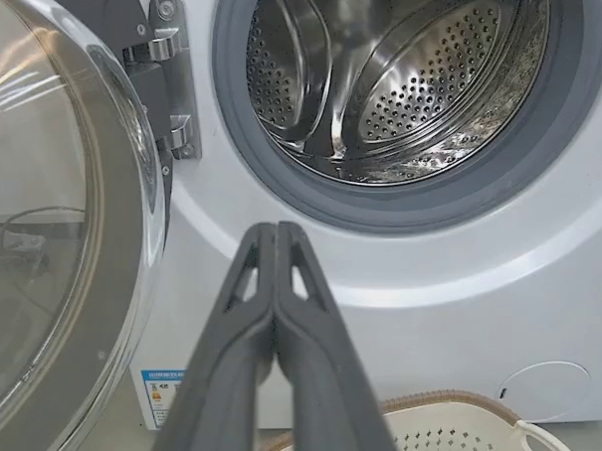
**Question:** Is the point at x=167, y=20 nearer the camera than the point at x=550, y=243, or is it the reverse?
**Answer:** The point at x=167, y=20

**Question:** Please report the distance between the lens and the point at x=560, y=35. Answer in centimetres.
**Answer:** 42.1 cm

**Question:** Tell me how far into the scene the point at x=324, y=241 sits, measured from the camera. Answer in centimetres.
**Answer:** 49.7 cm

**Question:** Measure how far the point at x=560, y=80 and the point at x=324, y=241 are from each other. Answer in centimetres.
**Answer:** 26.3 cm

